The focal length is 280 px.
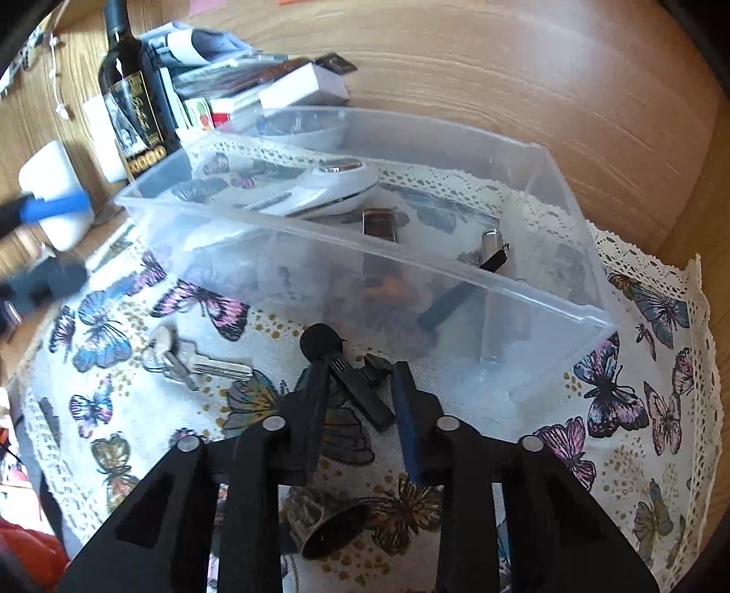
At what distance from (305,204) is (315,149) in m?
0.096

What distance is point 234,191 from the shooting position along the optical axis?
23.7 cm

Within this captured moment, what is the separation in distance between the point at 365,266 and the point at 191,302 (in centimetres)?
13.1

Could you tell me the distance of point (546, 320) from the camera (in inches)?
2.96

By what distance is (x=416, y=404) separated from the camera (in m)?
0.089

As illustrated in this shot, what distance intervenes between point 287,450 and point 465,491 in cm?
4.8

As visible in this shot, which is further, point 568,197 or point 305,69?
point 305,69

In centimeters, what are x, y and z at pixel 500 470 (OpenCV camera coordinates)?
(4.0, 4.7, 6.1)

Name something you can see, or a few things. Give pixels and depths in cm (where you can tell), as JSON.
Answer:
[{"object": "small metal bell", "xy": [333, 525], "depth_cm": 9.1}, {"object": "clear plastic box", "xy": [579, 315]}, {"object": "brown lighter", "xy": [378, 223], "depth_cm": 18.3}, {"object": "dark wine bottle", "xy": [132, 105]}, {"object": "small black clip-on microphone", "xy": [351, 378], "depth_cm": 12.5}]

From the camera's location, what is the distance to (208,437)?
112 mm

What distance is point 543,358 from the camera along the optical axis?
9.1 centimetres

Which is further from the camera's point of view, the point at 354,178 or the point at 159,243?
the point at 354,178

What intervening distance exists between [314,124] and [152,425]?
0.257 m

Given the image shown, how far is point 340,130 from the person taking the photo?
210 mm

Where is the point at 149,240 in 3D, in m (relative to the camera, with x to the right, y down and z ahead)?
(-0.137, -0.041, 0.145)

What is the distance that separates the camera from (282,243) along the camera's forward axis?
0.096 meters

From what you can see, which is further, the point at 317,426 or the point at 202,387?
the point at 202,387

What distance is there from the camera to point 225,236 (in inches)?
4.19
